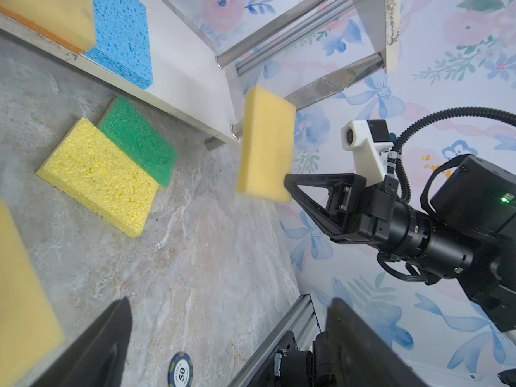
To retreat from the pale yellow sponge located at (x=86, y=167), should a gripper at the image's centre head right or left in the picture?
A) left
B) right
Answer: B) right
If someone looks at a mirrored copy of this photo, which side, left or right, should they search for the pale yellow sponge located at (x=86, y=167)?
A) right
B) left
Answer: A) right
